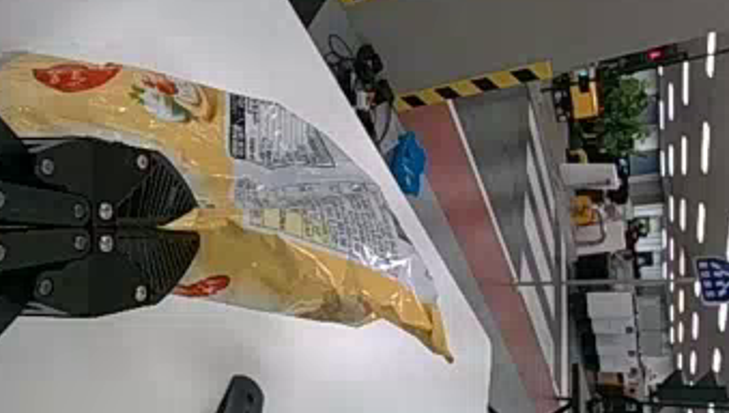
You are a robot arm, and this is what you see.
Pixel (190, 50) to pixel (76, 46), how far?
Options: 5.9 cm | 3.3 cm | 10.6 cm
10.6 cm
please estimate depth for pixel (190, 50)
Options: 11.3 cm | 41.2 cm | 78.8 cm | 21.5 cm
41.2 cm
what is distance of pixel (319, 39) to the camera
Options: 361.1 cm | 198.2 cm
198.2 cm
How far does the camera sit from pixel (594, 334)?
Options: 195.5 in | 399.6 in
399.6 in
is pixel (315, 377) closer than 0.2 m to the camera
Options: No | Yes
No
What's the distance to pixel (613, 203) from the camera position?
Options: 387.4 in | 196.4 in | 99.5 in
387.4 in
